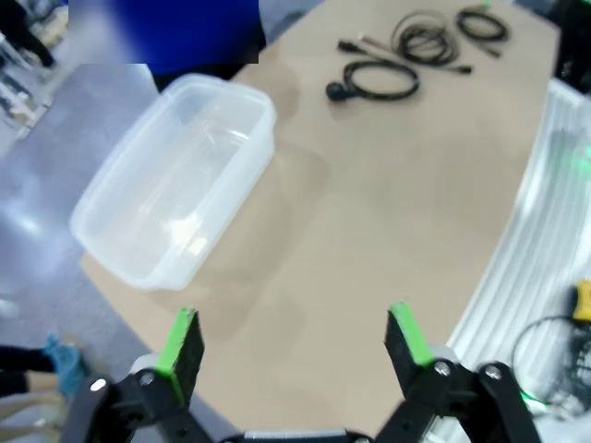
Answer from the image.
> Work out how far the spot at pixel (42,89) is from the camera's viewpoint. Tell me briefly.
The depth of the spot at pixel (42,89) is 2.455 m.
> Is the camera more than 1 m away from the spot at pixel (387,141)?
No
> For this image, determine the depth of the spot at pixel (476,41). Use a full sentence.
From where the picture was taken, the spot at pixel (476,41) is about 0.610 m away.
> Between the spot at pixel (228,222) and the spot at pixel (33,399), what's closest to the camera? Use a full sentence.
Between the spot at pixel (228,222) and the spot at pixel (33,399), the one more in the foreground is the spot at pixel (228,222).
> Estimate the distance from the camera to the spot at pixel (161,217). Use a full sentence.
The camera sees the spot at pixel (161,217) at a depth of 0.542 m.
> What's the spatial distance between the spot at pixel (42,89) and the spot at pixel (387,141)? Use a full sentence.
The distance of the spot at pixel (42,89) from the spot at pixel (387,141) is about 3.507 m.
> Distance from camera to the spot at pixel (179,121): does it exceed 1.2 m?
No
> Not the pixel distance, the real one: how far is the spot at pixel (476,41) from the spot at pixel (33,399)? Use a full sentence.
In the real scene, the spot at pixel (476,41) and the spot at pixel (33,399) are separated by 2.263 m, point to point.
